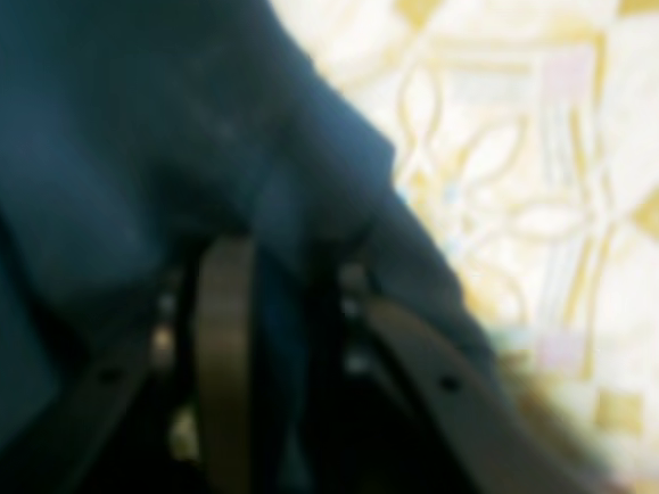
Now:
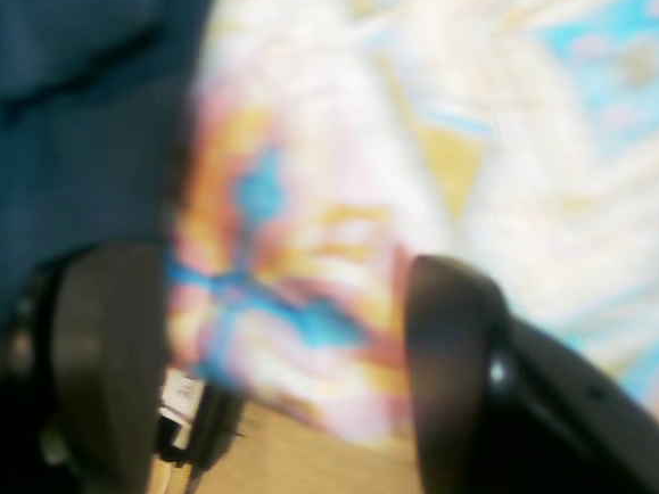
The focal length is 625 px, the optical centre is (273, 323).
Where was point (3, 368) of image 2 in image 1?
on the gripper
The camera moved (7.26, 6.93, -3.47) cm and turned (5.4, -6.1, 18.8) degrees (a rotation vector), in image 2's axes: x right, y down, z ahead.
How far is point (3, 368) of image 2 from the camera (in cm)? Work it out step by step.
Same point in image 1: it moves with the camera, so can't triangulate
Depth ≈ 8.2 cm
